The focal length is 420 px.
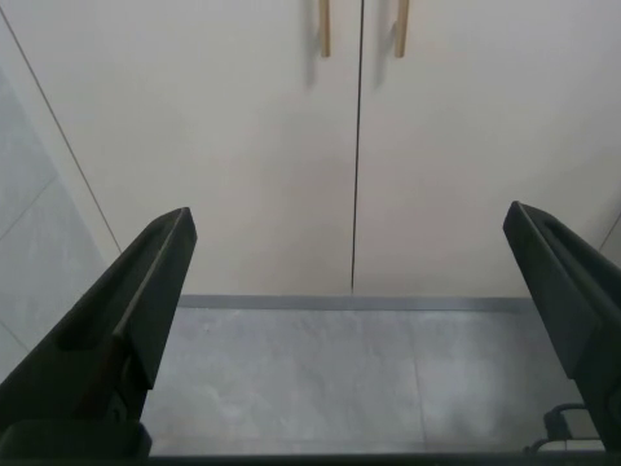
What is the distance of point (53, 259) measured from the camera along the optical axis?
61.5 cm

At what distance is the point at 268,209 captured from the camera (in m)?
0.654

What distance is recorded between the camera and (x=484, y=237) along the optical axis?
26.69 inches

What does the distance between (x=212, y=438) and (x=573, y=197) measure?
706mm

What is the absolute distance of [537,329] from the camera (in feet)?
2.830

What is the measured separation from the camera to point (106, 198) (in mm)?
651

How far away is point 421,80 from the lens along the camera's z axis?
0.497m

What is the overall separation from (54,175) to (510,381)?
845mm

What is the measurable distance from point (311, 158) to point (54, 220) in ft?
1.255

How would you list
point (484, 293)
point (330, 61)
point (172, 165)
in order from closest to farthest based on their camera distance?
point (330, 61) → point (172, 165) → point (484, 293)

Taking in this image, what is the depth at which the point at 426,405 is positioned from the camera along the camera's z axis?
755 millimetres

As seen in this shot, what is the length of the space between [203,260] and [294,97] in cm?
35.6

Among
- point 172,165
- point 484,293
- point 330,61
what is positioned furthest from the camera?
point 484,293

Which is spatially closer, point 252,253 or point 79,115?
point 79,115

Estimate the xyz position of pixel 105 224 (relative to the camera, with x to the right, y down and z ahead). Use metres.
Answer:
(-0.333, -0.014, 0.691)

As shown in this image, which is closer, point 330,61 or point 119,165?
point 330,61

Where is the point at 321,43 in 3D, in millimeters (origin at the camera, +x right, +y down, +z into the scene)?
(12, -212, 471)

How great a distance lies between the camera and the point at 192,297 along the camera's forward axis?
0.908 meters

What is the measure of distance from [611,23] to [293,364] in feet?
2.366

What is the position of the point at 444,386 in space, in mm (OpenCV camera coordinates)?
(251, 287, 781)

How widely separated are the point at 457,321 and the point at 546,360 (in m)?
0.181

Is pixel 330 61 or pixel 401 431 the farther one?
pixel 401 431

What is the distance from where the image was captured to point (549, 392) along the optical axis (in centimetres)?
75.9
